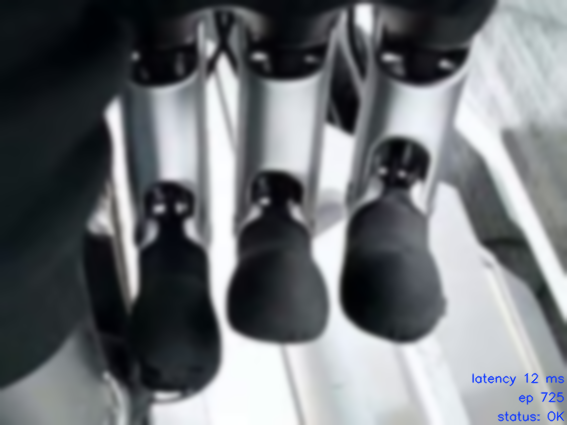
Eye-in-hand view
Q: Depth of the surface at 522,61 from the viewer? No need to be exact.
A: About 82 cm.
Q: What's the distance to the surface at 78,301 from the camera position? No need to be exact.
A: About 7 cm.
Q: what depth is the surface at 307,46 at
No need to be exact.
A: About 11 cm.
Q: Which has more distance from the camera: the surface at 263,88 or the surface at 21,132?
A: The surface at 263,88.
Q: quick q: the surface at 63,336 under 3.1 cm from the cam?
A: No.
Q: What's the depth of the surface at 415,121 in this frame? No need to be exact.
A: About 12 cm.
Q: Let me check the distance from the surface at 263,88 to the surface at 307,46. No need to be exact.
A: About 1 cm.
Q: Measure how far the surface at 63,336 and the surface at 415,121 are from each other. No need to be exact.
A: About 8 cm.
